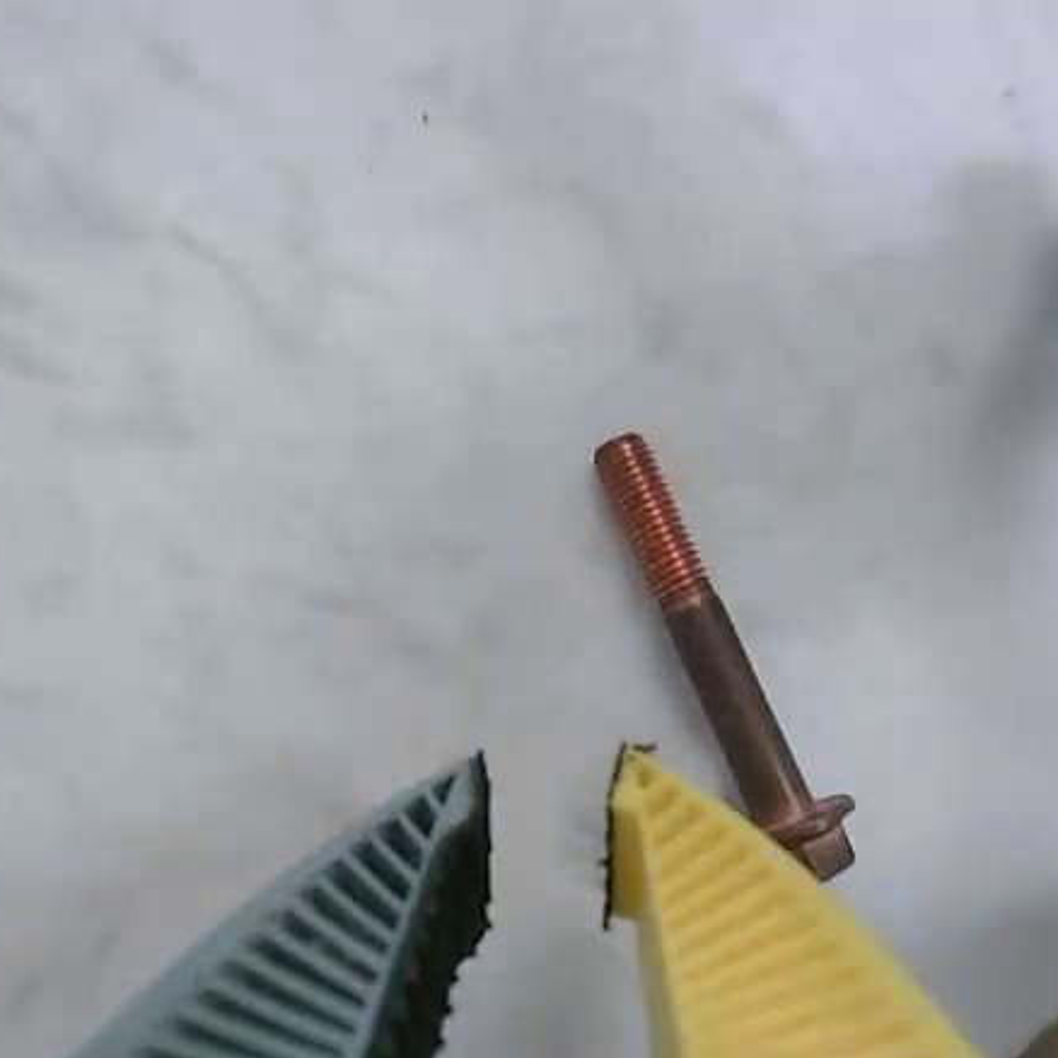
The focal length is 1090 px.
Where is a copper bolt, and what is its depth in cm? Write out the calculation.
Location: (716, 650)
Edges: (596, 452), (838, 873)
Size in the image = √((838 − 596)² + (873 − 452)²) = 486 px
Physical size ≈ 8.3 cm
Depth = focal length × physical size ÷ size in the image = 1090 × 8.3 ÷ 486 = 18.6 cm
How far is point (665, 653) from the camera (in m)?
0.188
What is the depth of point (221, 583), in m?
0.177
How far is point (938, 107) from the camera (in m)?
0.214
